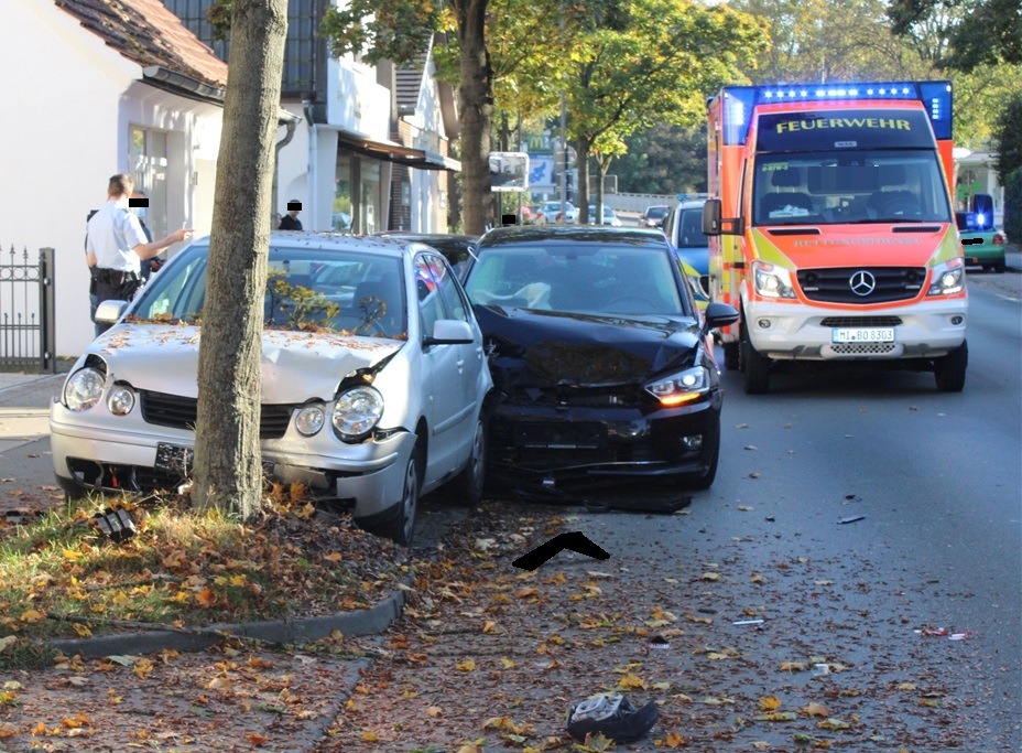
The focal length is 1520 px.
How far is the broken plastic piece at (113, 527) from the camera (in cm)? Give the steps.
Edge pixels: (96, 525), (135, 525)
True size ~ 18.1 cm
Size in the image = 135 - 96 = 39 px
Distance from the camera = focal length * true size / size in the image = 1520 * 18.1 / 39 = 705.4 cm
